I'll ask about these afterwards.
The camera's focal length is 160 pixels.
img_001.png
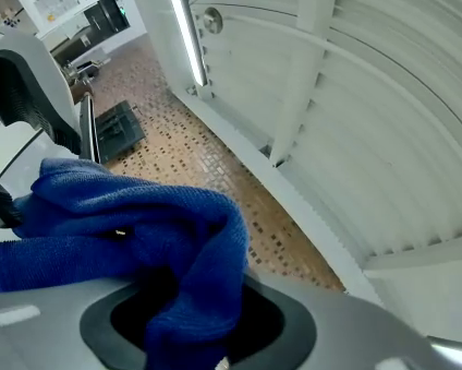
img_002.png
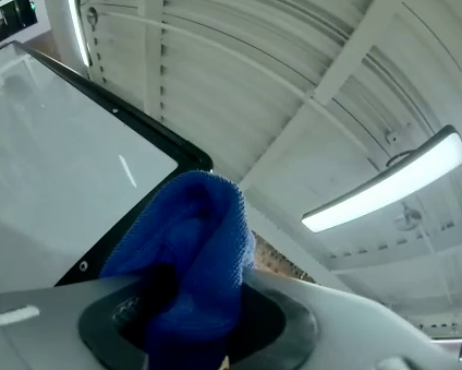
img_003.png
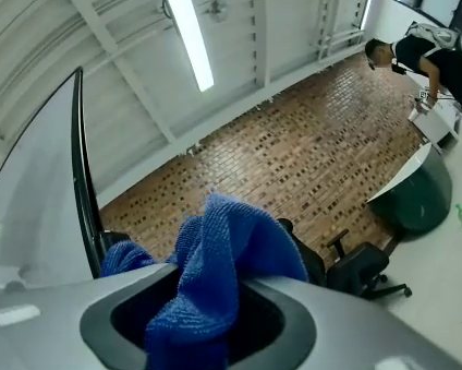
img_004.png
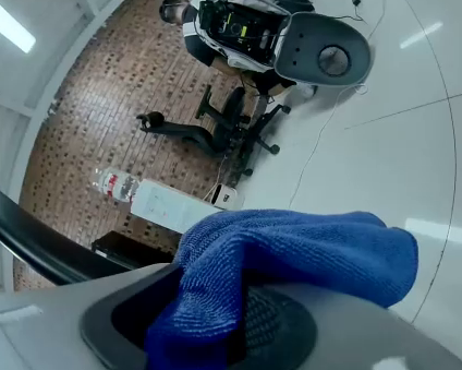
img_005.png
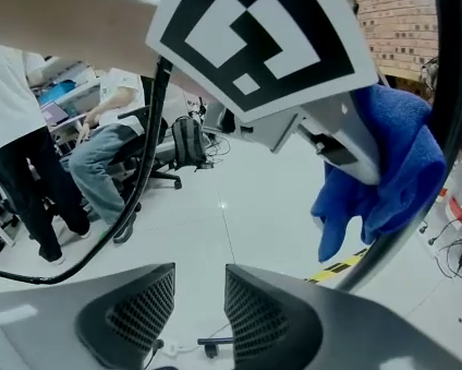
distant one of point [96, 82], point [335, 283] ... Point [96, 82]
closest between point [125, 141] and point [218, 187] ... Point [125, 141]
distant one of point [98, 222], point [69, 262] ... Point [98, 222]
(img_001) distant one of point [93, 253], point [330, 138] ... Point [330, 138]
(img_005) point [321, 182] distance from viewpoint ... 41 inches
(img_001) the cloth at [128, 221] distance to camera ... 3 inches
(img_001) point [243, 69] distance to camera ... 58 inches
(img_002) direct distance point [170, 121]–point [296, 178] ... 62 inches
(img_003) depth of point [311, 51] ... 93 inches
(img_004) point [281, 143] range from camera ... 42 inches
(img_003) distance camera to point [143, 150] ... 80 inches
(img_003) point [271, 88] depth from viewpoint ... 87 inches
